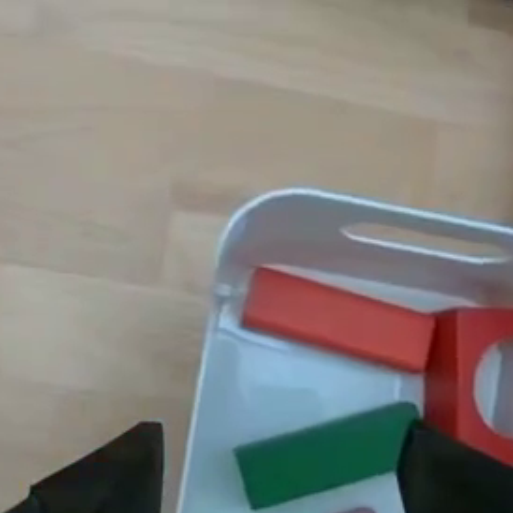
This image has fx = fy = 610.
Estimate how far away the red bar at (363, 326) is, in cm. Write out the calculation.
Actual size ≈ 7.7 cm
Opposite edges: (247, 295), (430, 345)
Apparent size = √((430 − 247)² + (345 − 295)²) = 190 px
Depth = focal length × actual size / apparent size = 610 × 7.7 / 190 = 24.7 cm
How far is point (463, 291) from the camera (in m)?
0.246
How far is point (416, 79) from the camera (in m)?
0.268
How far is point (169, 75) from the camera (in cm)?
25.9
